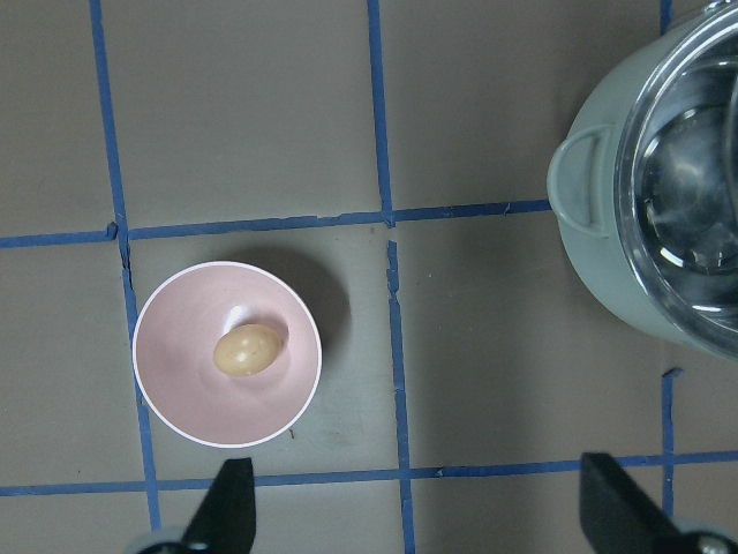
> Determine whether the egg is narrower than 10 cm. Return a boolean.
true
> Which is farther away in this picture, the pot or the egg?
the egg
